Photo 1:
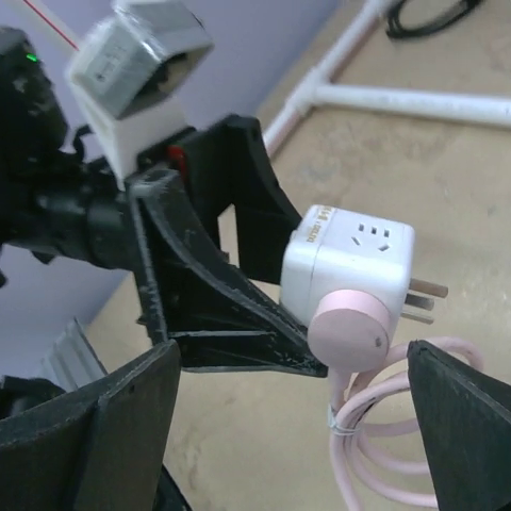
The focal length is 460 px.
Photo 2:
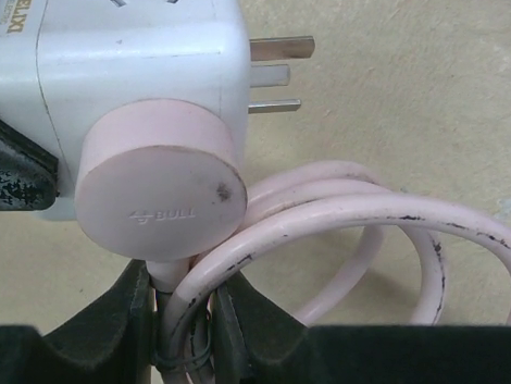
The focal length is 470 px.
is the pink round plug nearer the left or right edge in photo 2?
left
